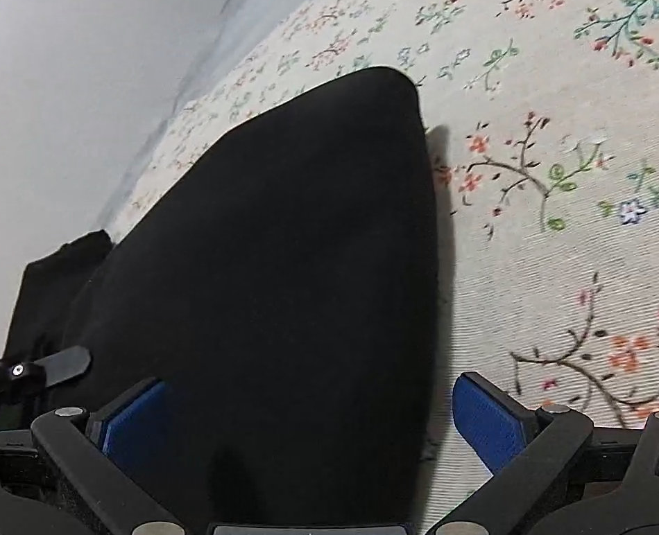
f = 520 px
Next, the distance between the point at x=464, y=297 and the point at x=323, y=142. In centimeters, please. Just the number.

8.0

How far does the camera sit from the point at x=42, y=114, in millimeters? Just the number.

1358

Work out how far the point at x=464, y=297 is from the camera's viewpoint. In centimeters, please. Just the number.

17.1

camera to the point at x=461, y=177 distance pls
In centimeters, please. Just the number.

20.3

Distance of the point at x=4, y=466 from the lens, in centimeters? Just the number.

7.3

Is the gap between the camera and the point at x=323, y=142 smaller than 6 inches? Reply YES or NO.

NO

